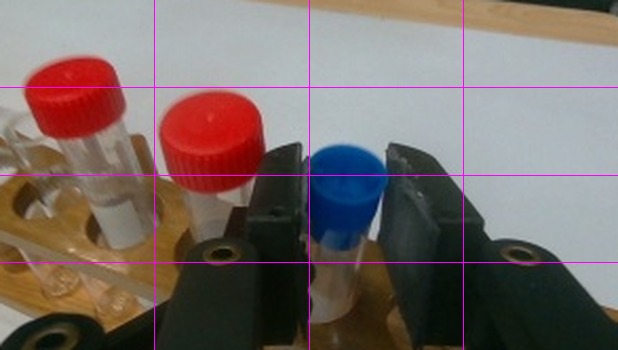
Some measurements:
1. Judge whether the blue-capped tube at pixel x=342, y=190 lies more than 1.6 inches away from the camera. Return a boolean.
true
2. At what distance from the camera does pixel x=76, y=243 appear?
The camera depth at pixel x=76, y=243 is 5.1 inches.
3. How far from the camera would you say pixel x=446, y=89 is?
The camera is separated from pixel x=446, y=89 by 12.1 inches.
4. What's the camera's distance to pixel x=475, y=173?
Pixel x=475, y=173 appears at a camera distance of 10.0 inches.
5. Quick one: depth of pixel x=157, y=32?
Seen from the camera, pixel x=157, y=32 lies at a depth of 15.0 inches.
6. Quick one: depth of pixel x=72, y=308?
Pixel x=72, y=308 has a depth from the camera of 7.5 inches.
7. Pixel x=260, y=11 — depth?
From the lens, pixel x=260, y=11 is about 15.6 inches away.
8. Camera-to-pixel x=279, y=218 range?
The estimated depth of pixel x=279, y=218 from the camera is 2.8 inches.
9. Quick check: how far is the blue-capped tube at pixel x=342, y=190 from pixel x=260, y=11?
Straight-line distance, the blue-capped tube at pixel x=342, y=190 to pixel x=260, y=11: 13.7 inches.
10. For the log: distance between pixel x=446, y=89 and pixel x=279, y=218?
Taking depth into account, pixel x=446, y=89 and pixel x=279, y=218 are 10.4 inches apart.
